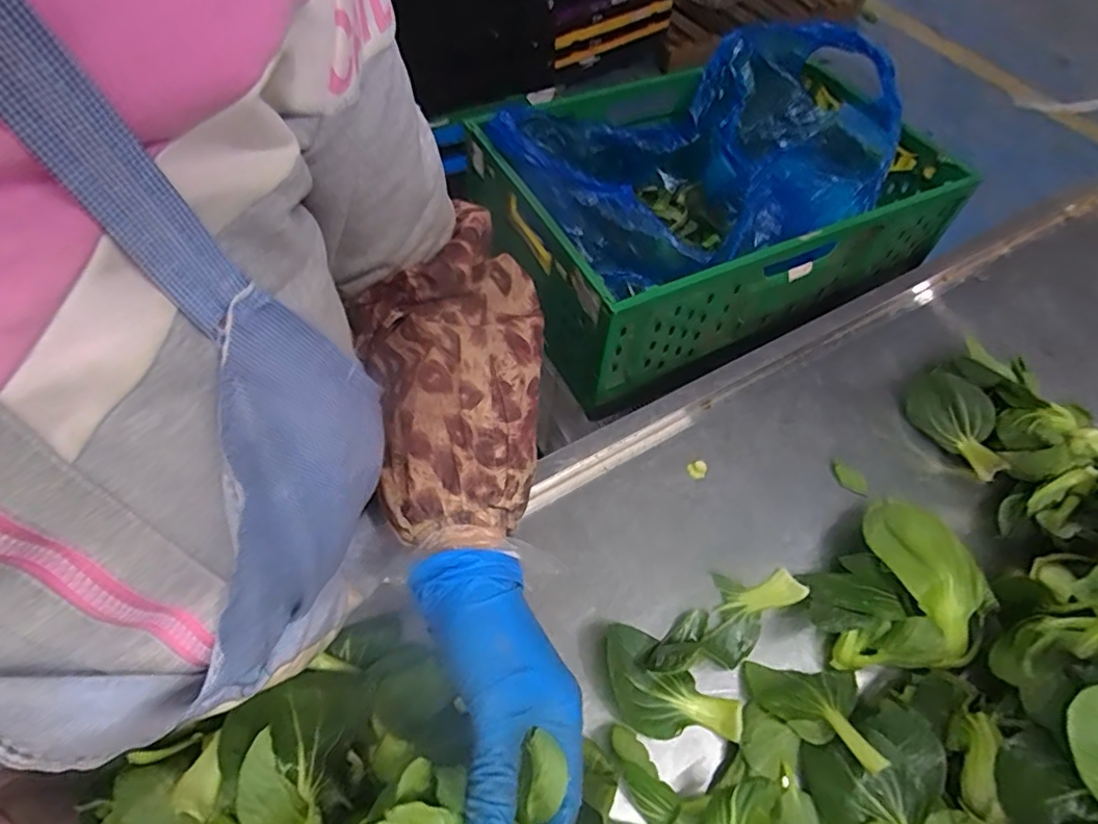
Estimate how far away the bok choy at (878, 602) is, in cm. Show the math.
Edges: (808, 584), (989, 584)
Real size ≈ 13.0 cm
Size in the image = 989 - 808 = 181 px
Focal length ≈ 590 px
Depth = focal length * real size / size in the image = 590 * 13.0 / 181 = 42.4 cm
